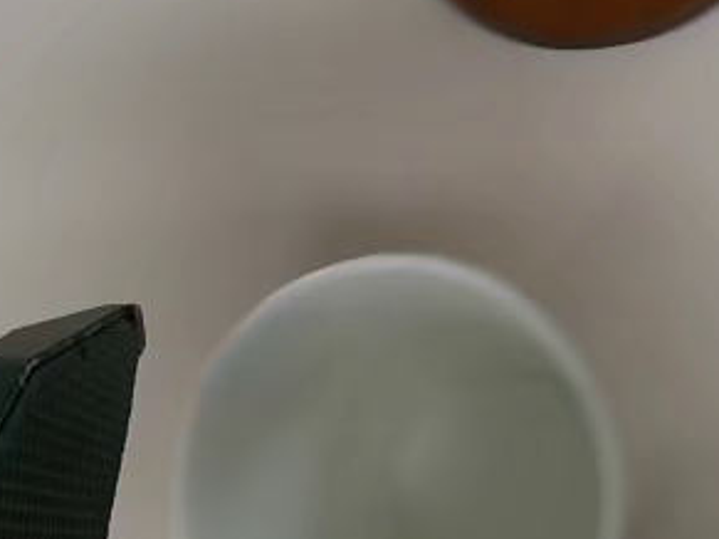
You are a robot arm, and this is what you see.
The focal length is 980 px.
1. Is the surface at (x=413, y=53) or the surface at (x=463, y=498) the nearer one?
the surface at (x=463, y=498)
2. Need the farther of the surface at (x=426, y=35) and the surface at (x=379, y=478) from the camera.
the surface at (x=426, y=35)
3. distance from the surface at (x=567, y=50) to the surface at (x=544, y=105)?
1.5 cm
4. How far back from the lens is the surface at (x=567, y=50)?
24.1 cm
